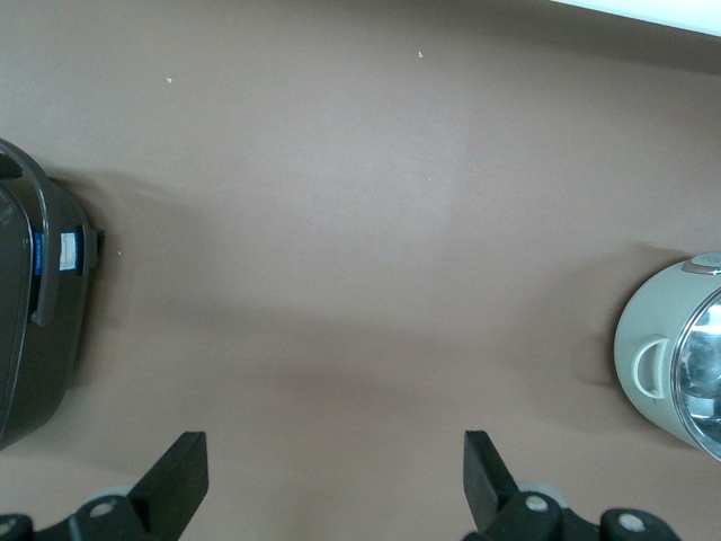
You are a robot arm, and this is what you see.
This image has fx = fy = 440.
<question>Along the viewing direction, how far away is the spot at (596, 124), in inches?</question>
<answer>Depth: 23.1in.</answer>
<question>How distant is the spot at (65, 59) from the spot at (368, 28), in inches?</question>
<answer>They're about 16.1in apart.</answer>
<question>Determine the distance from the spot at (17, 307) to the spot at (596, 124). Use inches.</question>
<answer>Just about 29.1in.</answer>
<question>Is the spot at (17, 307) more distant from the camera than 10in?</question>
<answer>Yes</answer>
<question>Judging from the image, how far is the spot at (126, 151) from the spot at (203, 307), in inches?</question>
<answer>Straight line: 9.3in.</answer>
